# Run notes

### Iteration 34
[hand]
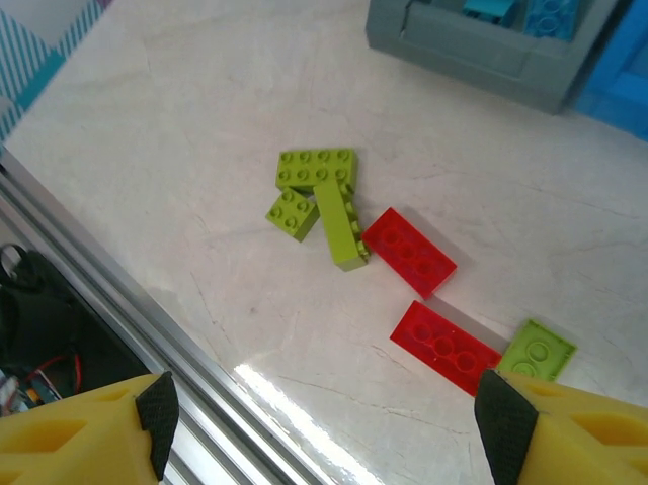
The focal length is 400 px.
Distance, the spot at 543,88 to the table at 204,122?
approx 295 mm
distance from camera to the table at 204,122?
It's about 394 mm away.
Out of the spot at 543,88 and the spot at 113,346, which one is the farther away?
I think the spot at 113,346.
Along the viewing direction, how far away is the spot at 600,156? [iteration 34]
The spot at 600,156 sits about 277 mm away.

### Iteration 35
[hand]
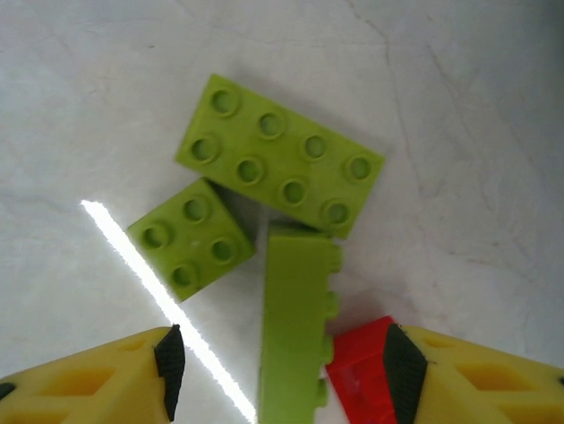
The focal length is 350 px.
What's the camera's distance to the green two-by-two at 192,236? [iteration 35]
I'd estimate 116 mm.
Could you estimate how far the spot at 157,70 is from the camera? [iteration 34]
Roughly 434 mm.
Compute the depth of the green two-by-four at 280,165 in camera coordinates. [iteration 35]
Maybe 115 mm.
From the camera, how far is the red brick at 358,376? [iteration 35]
It's 125 mm away.
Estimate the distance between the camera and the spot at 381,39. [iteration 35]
Roughly 130 mm.
